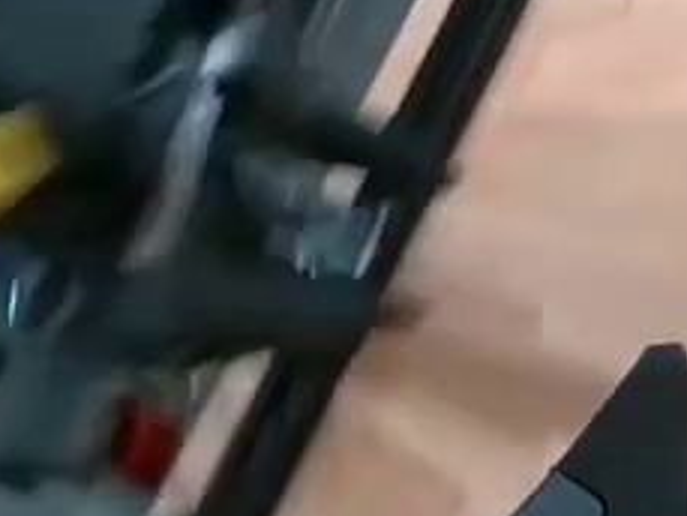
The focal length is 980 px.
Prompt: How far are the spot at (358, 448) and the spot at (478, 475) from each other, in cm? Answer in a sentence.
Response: From the spot at (358, 448) to the spot at (478, 475) it is 12.6 cm.

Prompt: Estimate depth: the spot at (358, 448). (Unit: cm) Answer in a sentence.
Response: The spot at (358, 448) appears at a camera distance of 61.7 cm.

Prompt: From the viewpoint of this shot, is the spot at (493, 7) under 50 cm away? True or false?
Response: False.

